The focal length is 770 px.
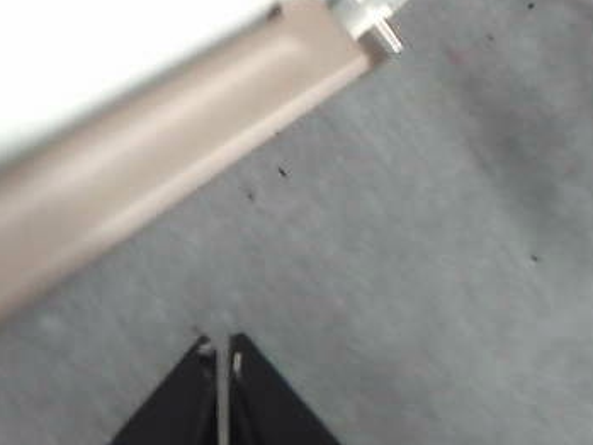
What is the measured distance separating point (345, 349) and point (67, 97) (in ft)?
0.889

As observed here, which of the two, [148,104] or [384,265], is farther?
[384,265]

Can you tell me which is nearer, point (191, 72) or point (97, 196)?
point (97, 196)

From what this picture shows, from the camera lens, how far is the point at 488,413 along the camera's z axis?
42.8 centimetres

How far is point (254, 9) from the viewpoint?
0.622ft

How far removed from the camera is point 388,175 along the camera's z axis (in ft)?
1.468

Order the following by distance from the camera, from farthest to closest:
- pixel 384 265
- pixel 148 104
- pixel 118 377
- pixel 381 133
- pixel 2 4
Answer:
1. pixel 381 133
2. pixel 384 265
3. pixel 118 377
4. pixel 148 104
5. pixel 2 4

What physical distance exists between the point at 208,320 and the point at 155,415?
0.278m

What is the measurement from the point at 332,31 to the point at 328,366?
225mm

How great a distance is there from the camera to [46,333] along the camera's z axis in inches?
13.12

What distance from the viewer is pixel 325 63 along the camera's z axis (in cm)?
19.8

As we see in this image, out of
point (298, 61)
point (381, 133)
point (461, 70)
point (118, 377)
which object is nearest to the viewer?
point (298, 61)

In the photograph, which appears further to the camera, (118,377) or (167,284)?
(167,284)

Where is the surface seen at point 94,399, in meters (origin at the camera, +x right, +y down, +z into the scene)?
(-0.088, 0.077, 0.334)

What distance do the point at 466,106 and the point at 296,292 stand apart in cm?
18.1

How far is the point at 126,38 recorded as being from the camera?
161 mm

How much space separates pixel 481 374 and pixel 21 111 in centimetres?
34.0

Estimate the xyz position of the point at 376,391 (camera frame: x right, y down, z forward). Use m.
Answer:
(0.040, 0.085, 0.401)

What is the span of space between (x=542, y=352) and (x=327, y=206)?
5.93 inches

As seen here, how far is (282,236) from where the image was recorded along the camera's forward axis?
1.323 feet

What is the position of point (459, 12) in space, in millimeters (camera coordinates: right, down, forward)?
(108, -140, 519)

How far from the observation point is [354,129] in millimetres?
447

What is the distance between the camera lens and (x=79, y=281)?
34.7 cm
